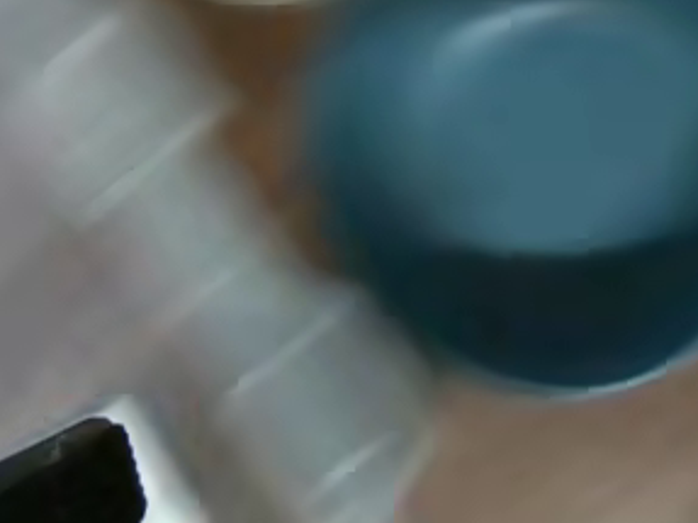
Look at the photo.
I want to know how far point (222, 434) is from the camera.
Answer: approx. 35 cm
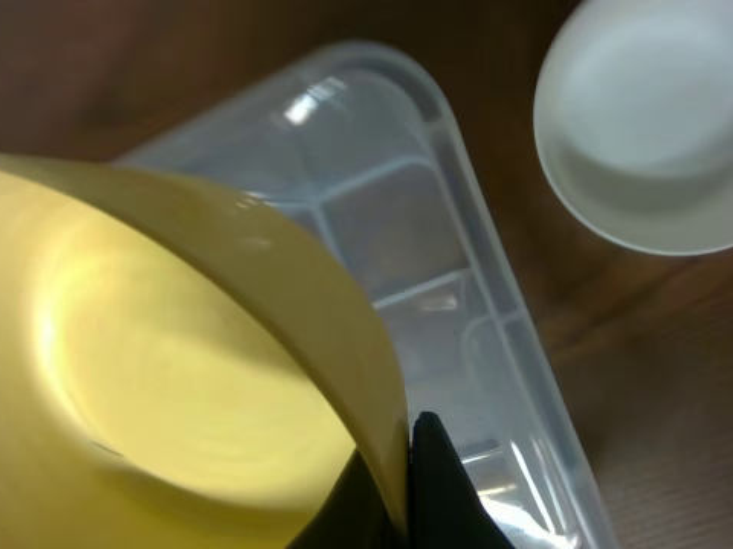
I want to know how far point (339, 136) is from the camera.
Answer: approx. 28 cm
